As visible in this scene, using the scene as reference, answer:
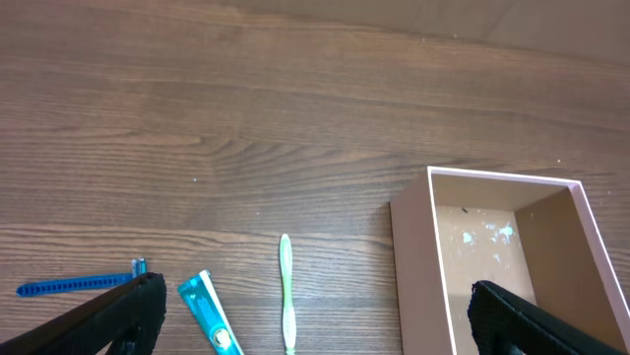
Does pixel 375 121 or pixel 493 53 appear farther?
pixel 493 53

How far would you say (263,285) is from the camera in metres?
0.349

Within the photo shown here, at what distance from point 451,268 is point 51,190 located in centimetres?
47.4

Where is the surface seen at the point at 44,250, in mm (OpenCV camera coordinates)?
(-279, 74, 326)

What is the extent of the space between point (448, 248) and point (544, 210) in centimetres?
12.7

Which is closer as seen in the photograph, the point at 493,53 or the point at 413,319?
the point at 413,319

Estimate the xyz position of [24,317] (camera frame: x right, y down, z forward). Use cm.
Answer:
(-27.6, 13.1, 30.0)

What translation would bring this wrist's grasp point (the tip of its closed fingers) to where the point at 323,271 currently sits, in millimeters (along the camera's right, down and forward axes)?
(9, 73, 272)

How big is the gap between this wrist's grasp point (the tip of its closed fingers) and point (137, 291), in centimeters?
4.7

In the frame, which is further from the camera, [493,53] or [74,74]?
[493,53]

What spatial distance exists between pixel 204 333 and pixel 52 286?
0.155 m

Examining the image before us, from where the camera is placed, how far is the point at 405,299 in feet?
1.143

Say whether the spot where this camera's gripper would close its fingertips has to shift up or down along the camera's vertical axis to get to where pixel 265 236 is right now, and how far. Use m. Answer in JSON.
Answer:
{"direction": "down", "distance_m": 0.033}

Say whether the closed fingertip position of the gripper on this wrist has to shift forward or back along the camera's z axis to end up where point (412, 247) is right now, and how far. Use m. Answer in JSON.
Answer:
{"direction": "forward", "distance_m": 0.244}

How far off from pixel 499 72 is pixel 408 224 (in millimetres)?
388

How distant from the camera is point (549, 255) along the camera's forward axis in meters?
0.382

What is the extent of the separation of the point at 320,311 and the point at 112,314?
0.996 ft

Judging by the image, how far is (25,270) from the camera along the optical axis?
31.6cm

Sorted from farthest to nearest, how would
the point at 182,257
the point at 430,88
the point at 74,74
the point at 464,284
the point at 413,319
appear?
the point at 430,88 → the point at 74,74 → the point at 464,284 → the point at 182,257 → the point at 413,319

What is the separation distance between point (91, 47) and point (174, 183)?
9.66 inches

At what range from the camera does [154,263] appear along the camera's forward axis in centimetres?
33.9

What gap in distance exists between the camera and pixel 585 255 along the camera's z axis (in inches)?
13.41

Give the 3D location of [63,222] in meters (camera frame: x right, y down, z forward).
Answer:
(-0.272, 0.047, 0.340)

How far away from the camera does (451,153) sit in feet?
1.545

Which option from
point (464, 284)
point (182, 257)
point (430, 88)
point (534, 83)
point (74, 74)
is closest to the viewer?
point (182, 257)

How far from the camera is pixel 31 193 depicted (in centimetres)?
34.7

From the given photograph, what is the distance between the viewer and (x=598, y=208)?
1.558ft
